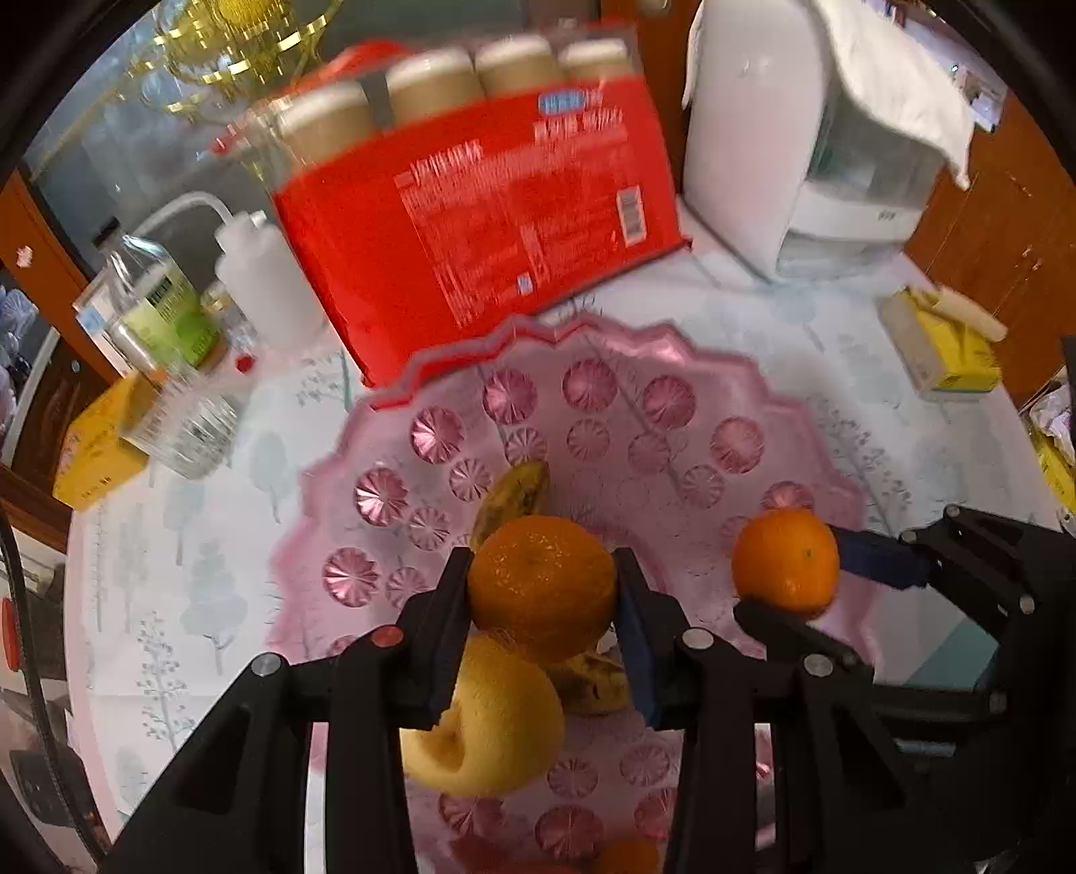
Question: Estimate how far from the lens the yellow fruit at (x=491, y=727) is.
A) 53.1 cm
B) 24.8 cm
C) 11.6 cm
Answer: C

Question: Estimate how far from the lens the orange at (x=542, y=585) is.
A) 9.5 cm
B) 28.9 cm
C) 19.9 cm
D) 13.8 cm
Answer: A

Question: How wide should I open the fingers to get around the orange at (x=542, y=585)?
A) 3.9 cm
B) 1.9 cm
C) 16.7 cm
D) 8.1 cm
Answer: A

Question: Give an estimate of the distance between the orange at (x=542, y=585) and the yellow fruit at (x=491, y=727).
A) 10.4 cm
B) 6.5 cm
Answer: B

